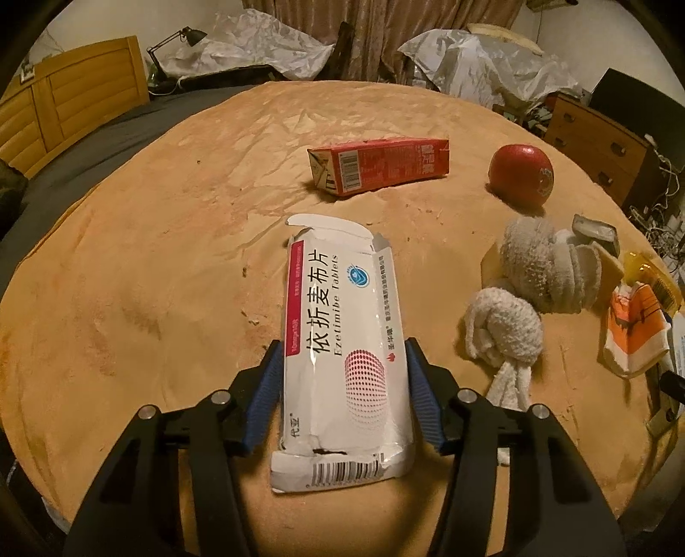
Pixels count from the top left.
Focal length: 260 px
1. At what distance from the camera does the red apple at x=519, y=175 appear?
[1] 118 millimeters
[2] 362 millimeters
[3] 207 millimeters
[3] 207 millimeters
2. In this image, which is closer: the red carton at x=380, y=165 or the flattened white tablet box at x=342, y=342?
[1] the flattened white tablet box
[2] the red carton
[1] the flattened white tablet box
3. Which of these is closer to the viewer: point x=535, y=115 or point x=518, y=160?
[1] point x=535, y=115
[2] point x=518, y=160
[2] point x=518, y=160
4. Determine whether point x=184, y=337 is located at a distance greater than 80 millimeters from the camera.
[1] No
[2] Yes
[2] Yes
